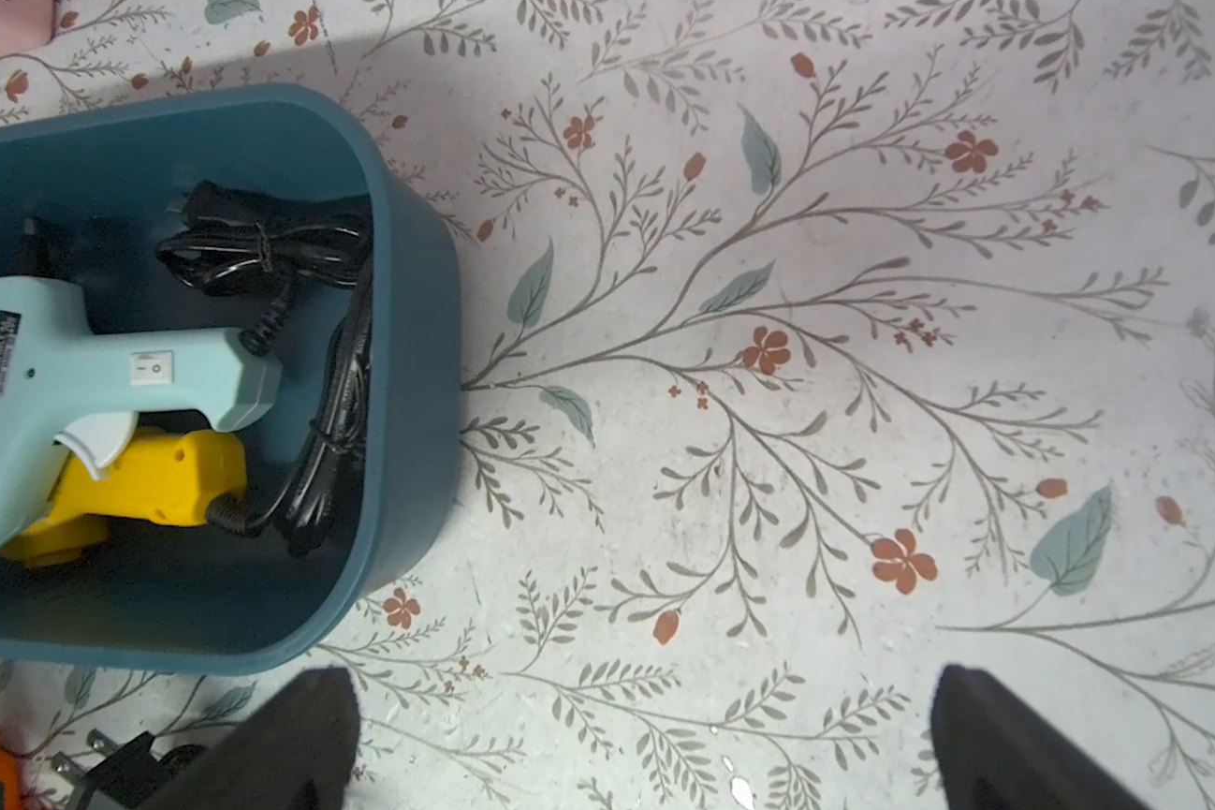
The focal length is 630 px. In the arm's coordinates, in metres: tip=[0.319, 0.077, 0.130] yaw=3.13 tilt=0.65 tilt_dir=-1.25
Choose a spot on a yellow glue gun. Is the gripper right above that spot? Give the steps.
Yellow glue gun: at (173, 473)
Going straight down, the gripper lands at: (733, 567)
Gap right in the image ≈ -0.201 m
Gap up in the image ≈ 0.026 m
Image right, in the arm's axes = (cos(yaw), sin(yaw)) = (cos(3.13), sin(3.13)) = (-1.000, 0.012)
Image up, in the arm's axes = (-sin(yaw), cos(yaw)) = (-0.012, -1.000)
Move = gap right × image right + gap up × image up = -0.201 × (-1.000, 0.012) + 0.026 × (-0.012, -1.000) = (0.201, -0.028) m
New position = tip + move = (0.319, 0.077) + (0.201, -0.028) = (0.520, 0.049) m
Distance to move = √(0.201² + (-0.028)²) = 0.203 m
Lined up (within 0.02 m)? 0.203 ≥ 0.02, so no
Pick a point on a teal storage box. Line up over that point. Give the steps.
Teal storage box: at (179, 598)
Going straight down, the gripper lands at: (733, 567)
Gap right in the image ≈ -0.200 m
Gap up in the image ≈ -0.016 m
Image right, in the arm's axes = (cos(yaw), sin(yaw)) = (cos(3.13), sin(3.13)) = (-1.000, 0.012)
Image up, in the arm's axes = (-sin(yaw), cos(yaw)) = (-0.012, -1.000)
Move = gap right × image right + gap up × image up = -0.200 × (-1.000, 0.012) + (-0.016) × (-0.012, -1.000) = (0.200, 0.014) m
New position = tip + move = (0.319, 0.077) + (0.200, 0.014) = (0.519, 0.091) m
Distance to move = √(0.200² + 0.014²) = 0.200 m
Already lined up (within 0.02 m)? 0.200 ≥ 0.02, so no
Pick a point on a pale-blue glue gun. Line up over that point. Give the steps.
Pale-blue glue gun: at (48, 391)
Going straight down, the gripper lands at: (733, 567)
Gap right in the image ≈ -0.237 m
Gap up in the image ≈ 0.052 m
Image right, in the arm's axes = (cos(yaw), sin(yaw)) = (cos(3.13), sin(3.13)) = (-1.000, 0.012)
Image up, in the arm's axes = (-sin(yaw), cos(yaw)) = (-0.012, -1.000)
Move = gap right × image right + gap up × image up = -0.237 × (-1.000, 0.012) + 0.052 × (-0.012, -1.000) = (0.236, -0.055) m
New position = tip + move = (0.319, 0.077) + (0.236, -0.055) = (0.555, 0.022) m
Distance to move = √(0.236² + (-0.055)²) = 0.242 m
Already lined up (within 0.02 m)? 0.242 ≥ 0.02, so no
